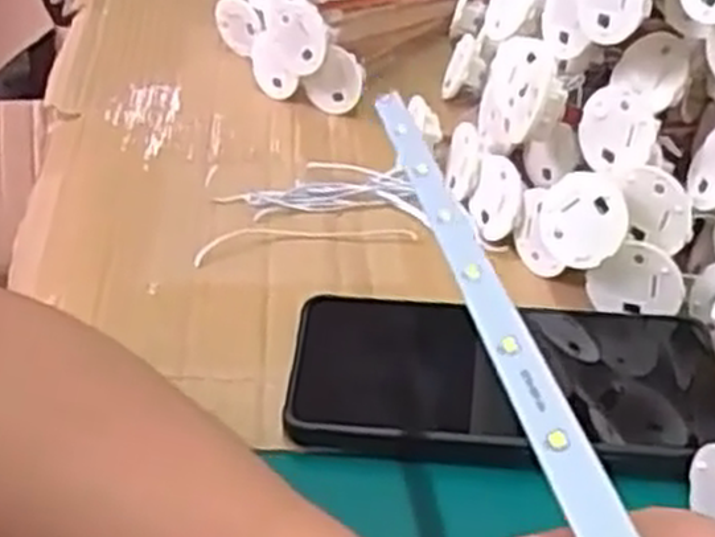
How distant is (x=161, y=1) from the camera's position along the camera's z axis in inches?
26.42

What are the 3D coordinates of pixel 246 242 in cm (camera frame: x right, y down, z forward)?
(-5.1, -1.2, 47.0)

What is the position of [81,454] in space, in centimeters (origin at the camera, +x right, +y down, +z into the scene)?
(-7.4, 4.9, 27.4)

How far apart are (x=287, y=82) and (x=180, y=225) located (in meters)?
0.14

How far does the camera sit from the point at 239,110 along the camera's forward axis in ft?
1.97

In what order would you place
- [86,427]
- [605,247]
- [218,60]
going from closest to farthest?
[86,427] → [605,247] → [218,60]

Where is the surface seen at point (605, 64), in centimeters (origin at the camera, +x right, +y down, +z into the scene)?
(11.5, -9.5, 47.1)

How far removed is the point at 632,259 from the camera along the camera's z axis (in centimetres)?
41.8

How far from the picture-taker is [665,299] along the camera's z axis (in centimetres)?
41.7

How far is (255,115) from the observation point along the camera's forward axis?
23.41 inches

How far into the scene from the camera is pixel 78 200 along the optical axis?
0.51 m

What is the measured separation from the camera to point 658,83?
44.0cm

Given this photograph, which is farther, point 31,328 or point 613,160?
point 613,160

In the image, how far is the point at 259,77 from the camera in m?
0.59

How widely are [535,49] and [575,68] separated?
0.02 meters

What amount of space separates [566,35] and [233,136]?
0.20 m

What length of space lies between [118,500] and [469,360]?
0.572 feet

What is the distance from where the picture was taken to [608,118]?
43.4 centimetres

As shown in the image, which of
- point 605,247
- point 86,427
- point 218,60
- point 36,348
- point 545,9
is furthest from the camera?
point 218,60

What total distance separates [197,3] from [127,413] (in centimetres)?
43.7

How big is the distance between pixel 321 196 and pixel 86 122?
0.507 feet

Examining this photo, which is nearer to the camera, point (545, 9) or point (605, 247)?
point (605, 247)
